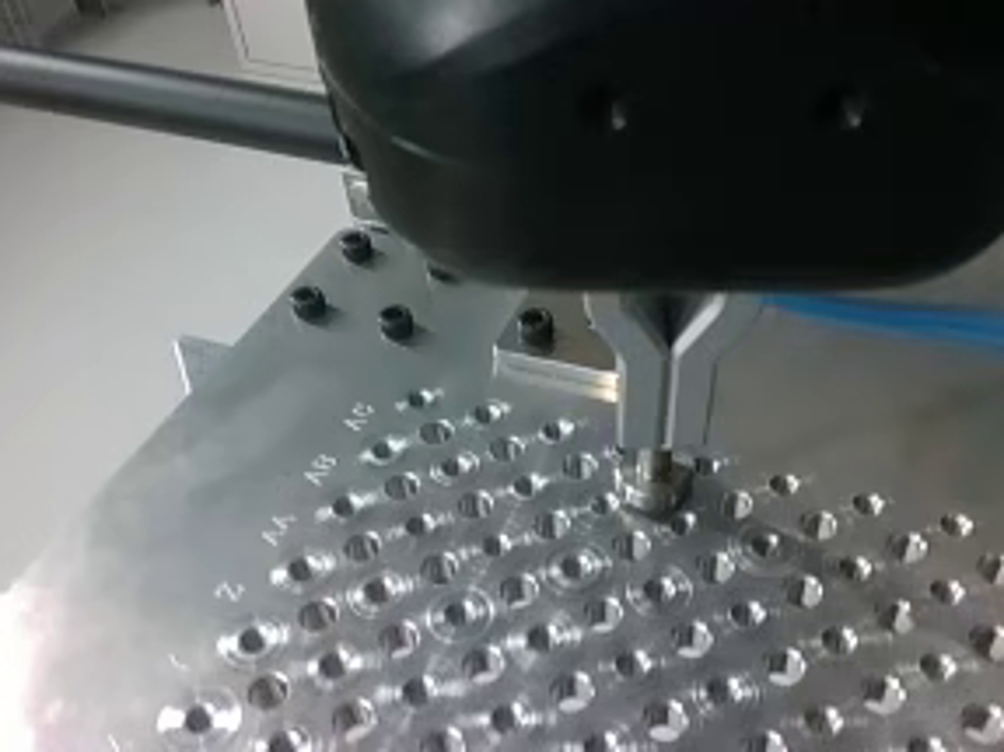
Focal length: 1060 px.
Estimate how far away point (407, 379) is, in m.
0.297
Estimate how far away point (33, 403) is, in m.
1.338
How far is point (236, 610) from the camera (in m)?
0.241
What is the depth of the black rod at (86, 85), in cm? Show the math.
Physical size ≈ 2.7 cm
Endpoints: (81, 115), (91, 59)
Size in the image = sqrt((91 - 81)^2 + (115 - 59)^2) = 57 px
Depth = focal length * physical size / size in the image = 1060 * 2.7 / 57 = 50.2 cm
